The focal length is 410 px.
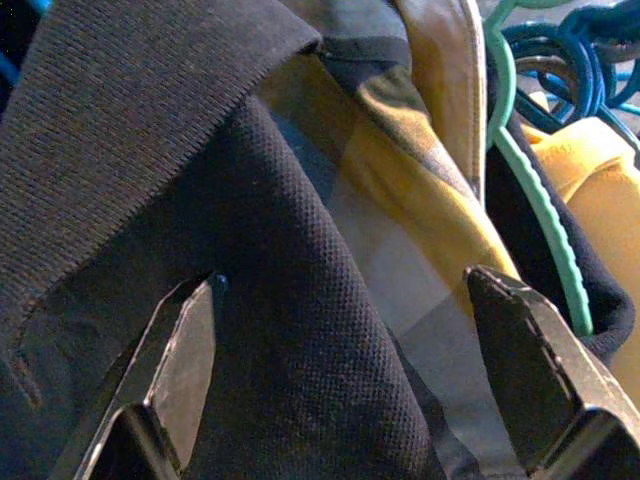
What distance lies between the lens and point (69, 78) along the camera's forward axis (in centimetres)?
7.9

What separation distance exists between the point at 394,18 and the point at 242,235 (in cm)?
8.5

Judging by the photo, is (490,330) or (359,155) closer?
(490,330)

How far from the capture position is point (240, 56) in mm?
83

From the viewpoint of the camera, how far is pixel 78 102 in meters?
0.079

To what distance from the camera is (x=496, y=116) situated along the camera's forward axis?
0.588 feet

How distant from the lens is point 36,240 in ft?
0.249

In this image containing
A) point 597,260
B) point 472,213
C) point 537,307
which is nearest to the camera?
point 537,307

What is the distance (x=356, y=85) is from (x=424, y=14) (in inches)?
1.31

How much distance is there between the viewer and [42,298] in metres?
0.077

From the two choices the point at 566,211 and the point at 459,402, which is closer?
the point at 459,402

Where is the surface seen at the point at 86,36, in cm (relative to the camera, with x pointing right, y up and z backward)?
(-4.6, 4.0, -7.9)

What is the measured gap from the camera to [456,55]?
4.90 inches

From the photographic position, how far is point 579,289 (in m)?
0.159

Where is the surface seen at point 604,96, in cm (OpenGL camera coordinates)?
(14.8, 7.5, -20.9)

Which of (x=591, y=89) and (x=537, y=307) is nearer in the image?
(x=537, y=307)

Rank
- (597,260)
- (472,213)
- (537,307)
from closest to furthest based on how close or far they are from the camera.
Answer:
(537,307) → (472,213) → (597,260)

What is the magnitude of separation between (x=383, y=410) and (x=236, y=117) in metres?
0.073

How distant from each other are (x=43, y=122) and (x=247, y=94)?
0.040m

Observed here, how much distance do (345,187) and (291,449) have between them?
0.079 meters

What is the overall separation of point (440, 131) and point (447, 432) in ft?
0.307

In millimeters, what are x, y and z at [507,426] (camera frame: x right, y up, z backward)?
(39, -40, -85)

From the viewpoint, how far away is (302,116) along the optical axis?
13.3cm
